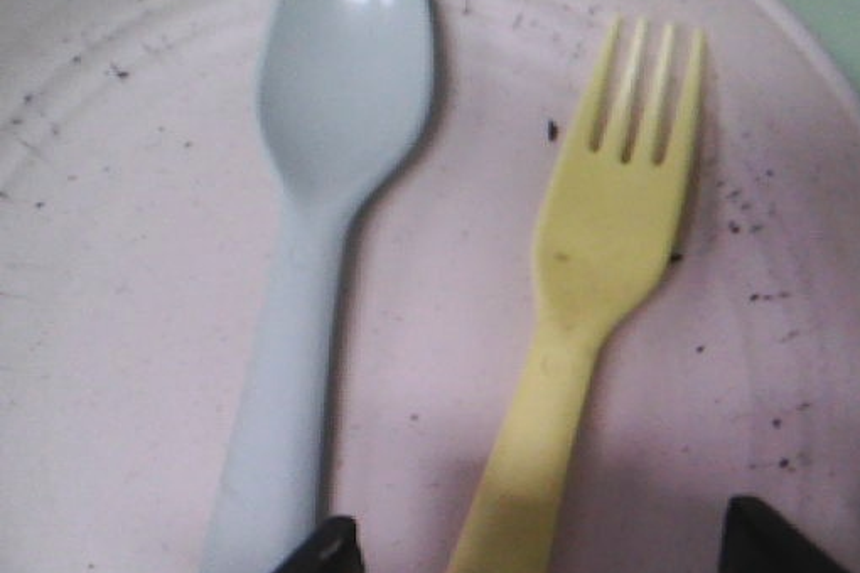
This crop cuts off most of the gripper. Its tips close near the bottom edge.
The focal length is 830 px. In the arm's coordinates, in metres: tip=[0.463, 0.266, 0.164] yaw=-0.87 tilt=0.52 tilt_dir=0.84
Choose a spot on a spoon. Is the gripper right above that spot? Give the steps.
Spoon: at (346, 83)
Going straight down, the gripper lands at: (570, 549)
Error right in the image ~ -0.039 m
Error up in the image ~ 0.086 m
Image right, in the arm's axes = (cos(yaw), sin(yaw)) = (cos(-0.87), sin(-0.87)) = (0.645, -0.764)
Image up, in the arm's axes = (-sin(yaw), cos(yaw)) = (0.764, 0.645)
Move = error right * image right + error up * image up = -0.039 * (0.645, -0.764) + 0.086 * (0.764, 0.645) = (0.041, 0.085) m
New position = tip + move = (0.463, 0.266) + (0.041, 0.085) = (0.504, 0.351) m
Distance to move = sqrt(0.041**2 + 0.085**2) = 0.094 m
Lined up (within 0.02 m)? 0.094 >= 0.02, so no
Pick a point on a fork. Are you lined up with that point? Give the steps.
Fork: at (616, 192)
Going straight down, the gripper lands at: (570, 549)
Error right in the image ~ 0.011 m
Error up in the image ~ 0.063 m
Image right, in the arm's axes = (cos(yaw), sin(yaw)) = (cos(-0.87), sin(-0.87)) = (0.645, -0.764)
Image up, in the arm's axes = (-sin(yaw), cos(yaw)) = (0.764, 0.645)
Move = error right * image right + error up * image up = 0.011 * (0.645, -0.764) + 0.063 * (0.764, 0.645) = (0.055, 0.032) m
New position = tip + move = (0.463, 0.266) + (0.055, 0.032) = (0.518, 0.298) m
Distance to move = sqrt(0.055**2 + 0.032**2) = 0.064 m
Lined up (within 0.02 m)? 0.064 >= 0.02, so no
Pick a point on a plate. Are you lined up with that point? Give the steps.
Plate: at (784, 371)
Going straight down, the gripper lands at: (570, 549)
Error right in the image ~ 0.041 m
Error up in the image ~ 0.031 m
Image right, in the arm's axes = (cos(yaw), sin(yaw)) = (cos(-0.87), sin(-0.87)) = (0.645, -0.764)
Image up, in the arm's axes = (-sin(yaw), cos(yaw)) = (0.764, 0.645)
Move = error right * image right + error up * image up = 0.041 * (0.645, -0.764) + 0.031 * (0.764, 0.645) = (0.050, -0.011) m
New position = tip + move = (0.463, 0.266) + (0.050, -0.011) = (0.513, 0.255) m
Distance to move = sqrt(0.050**2 + (-0.011)**2) = 0.051 m
Lined up (within 0.02 m)? 0.051 >= 0.02, so no
